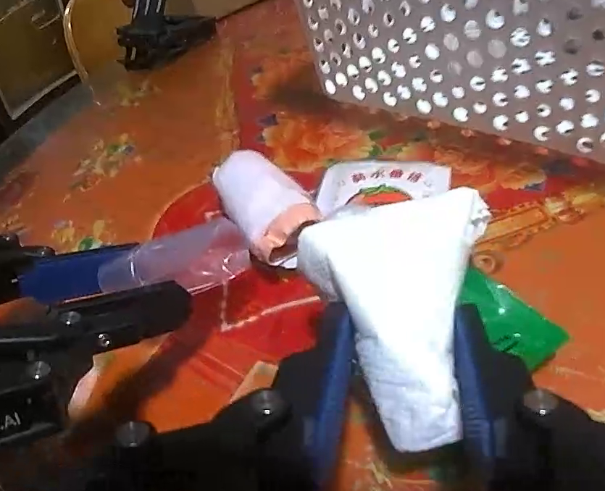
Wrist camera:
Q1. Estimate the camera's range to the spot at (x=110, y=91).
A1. 44.5 centimeters

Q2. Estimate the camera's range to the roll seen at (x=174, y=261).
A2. 16.8 centimeters

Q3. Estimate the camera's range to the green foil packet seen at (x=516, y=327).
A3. 13.7 centimeters

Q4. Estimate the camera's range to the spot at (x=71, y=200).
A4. 30.2 centimeters

